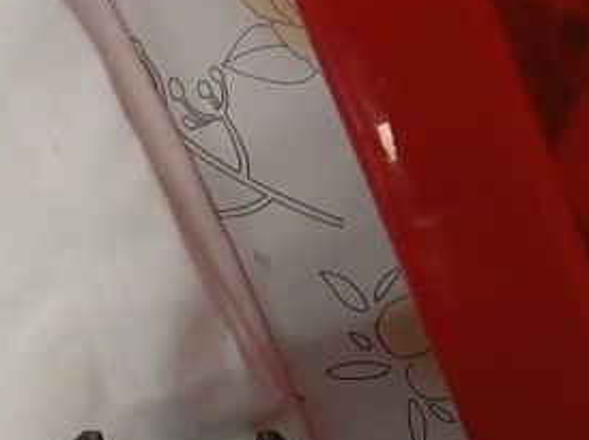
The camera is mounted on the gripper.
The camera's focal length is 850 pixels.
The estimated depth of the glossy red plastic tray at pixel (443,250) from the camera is 7 cm.
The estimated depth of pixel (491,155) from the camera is 7 cm.
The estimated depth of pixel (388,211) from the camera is 7 cm.
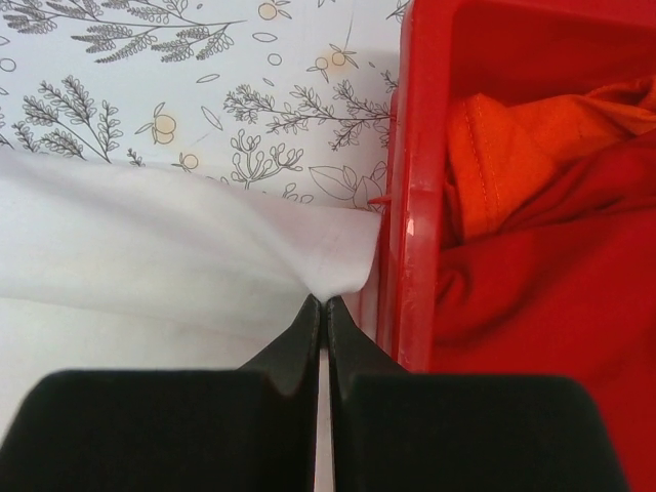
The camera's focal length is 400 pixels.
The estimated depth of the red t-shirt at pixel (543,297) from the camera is 16 cm.
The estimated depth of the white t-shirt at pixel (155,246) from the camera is 17 cm.
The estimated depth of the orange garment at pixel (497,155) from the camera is 18 cm.
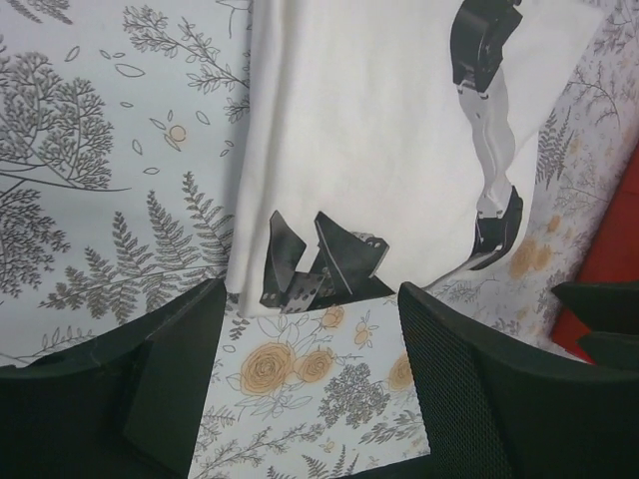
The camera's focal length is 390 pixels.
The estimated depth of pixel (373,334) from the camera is 31 cm.
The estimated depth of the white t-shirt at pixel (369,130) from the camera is 21 cm.
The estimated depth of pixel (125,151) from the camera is 17 cm.
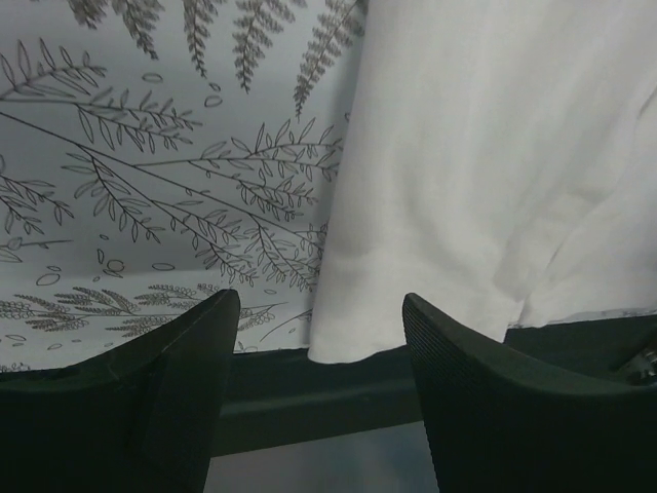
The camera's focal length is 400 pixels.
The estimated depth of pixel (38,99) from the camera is 10 cm.
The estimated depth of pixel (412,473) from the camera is 41 cm.
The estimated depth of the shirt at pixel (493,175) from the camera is 17 cm.
